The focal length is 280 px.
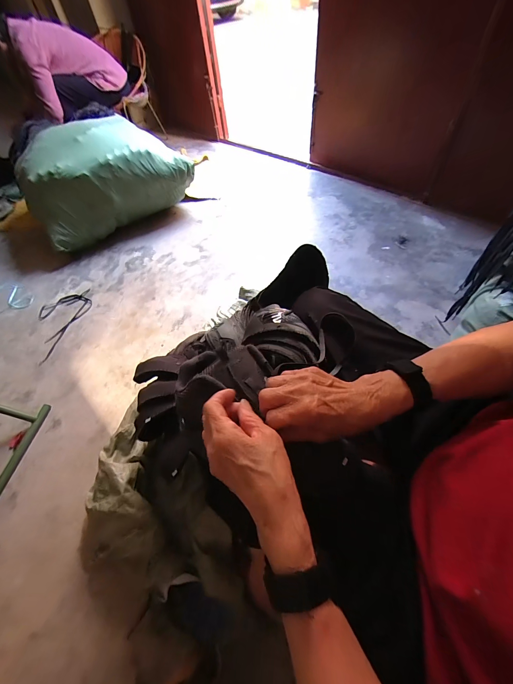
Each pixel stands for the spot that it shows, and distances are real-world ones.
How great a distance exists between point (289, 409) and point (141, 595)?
597 mm

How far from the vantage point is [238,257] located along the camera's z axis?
5.813ft

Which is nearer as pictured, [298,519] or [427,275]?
[298,519]

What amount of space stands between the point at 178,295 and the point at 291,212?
97.5 cm

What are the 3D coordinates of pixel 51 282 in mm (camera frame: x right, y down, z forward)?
(-948, -276, 1296)

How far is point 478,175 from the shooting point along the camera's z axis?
1.221 metres

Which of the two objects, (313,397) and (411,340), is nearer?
(313,397)

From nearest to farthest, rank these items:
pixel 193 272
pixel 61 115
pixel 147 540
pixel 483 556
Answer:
pixel 483 556
pixel 147 540
pixel 193 272
pixel 61 115

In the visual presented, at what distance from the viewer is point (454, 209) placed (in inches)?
52.35

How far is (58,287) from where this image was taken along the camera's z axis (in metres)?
1.267

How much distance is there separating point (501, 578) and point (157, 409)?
1.405 feet

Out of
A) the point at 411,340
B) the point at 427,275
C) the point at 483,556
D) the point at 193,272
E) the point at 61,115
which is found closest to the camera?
the point at 483,556

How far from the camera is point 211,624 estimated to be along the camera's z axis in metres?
0.578

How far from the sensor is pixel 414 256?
46.92 inches

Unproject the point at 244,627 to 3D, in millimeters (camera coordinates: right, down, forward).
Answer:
(-22, 526, 517)

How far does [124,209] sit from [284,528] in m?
1.543

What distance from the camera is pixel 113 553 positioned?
0.592 meters

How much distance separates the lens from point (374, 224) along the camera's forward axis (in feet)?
4.343

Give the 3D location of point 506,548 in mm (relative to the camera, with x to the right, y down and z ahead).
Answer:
(183, 151, 205)

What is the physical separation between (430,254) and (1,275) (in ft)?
6.424

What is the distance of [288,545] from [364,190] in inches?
67.01

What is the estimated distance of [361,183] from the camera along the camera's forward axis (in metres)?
1.562

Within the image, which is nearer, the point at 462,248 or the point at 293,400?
the point at 293,400
